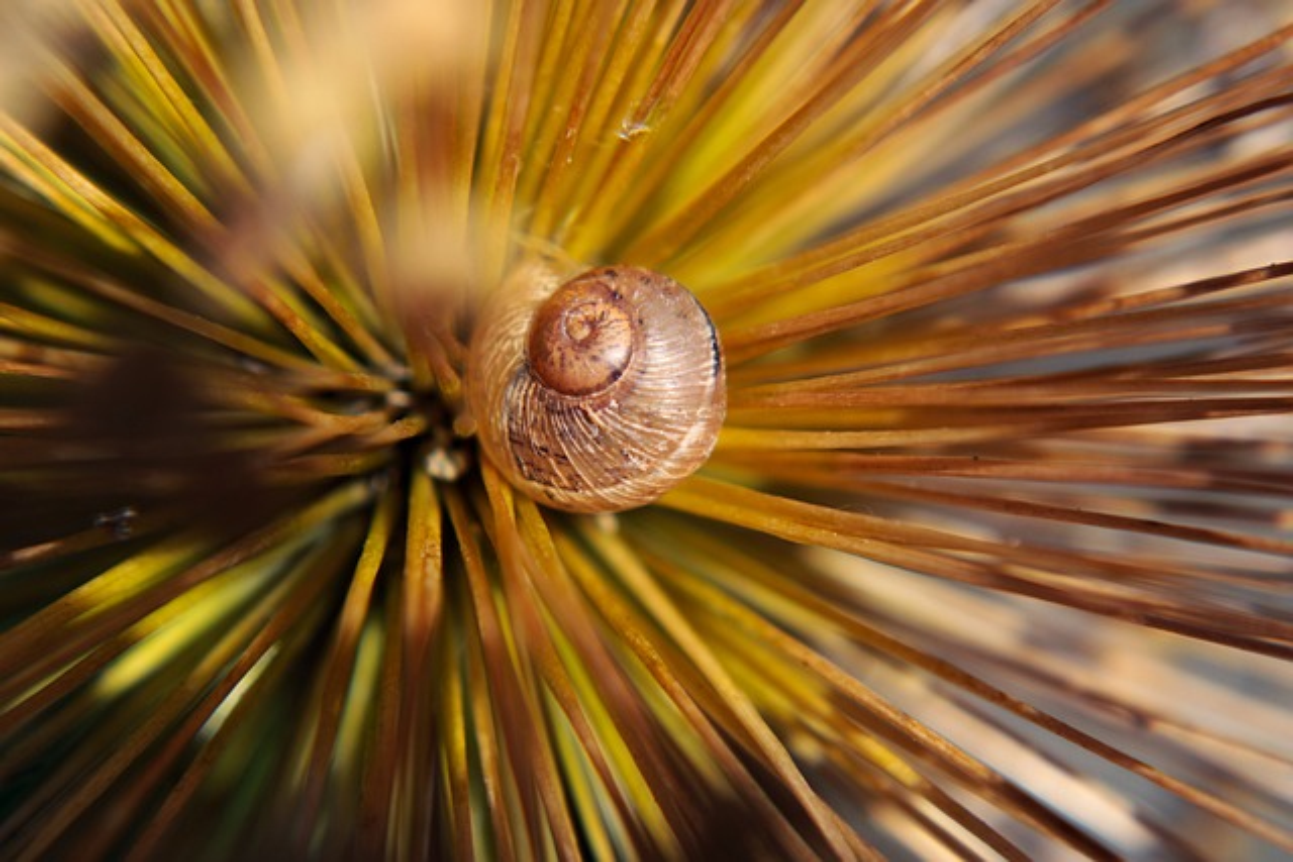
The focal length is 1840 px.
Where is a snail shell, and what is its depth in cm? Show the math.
Pixel: (597, 386)
Endpoints: (469, 358), (722, 412)
Size in pixels = √((722 − 469)² + (412 − 358)²) = 259 px
Physical size ≈ 1.5 cm
Depth = focal length × physical size ÷ size in pixels = 1840 × 1.5 ÷ 259 = 10.7 cm
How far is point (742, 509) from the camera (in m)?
0.116
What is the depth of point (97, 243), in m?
0.116
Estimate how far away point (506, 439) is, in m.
0.109
